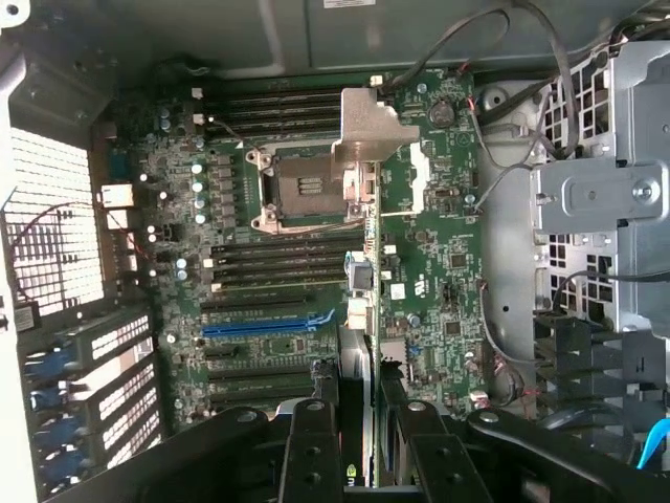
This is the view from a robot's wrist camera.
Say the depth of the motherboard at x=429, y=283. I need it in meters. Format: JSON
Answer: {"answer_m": 0.355}
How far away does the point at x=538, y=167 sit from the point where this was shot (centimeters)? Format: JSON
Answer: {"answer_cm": 27.6}
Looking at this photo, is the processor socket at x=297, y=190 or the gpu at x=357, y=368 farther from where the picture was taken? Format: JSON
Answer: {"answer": "processor socket"}
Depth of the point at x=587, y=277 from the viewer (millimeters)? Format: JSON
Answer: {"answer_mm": 311}
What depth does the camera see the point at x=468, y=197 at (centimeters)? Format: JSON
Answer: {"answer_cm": 34.9}
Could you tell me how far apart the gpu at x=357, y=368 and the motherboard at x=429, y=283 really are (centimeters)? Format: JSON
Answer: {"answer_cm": 22.6}
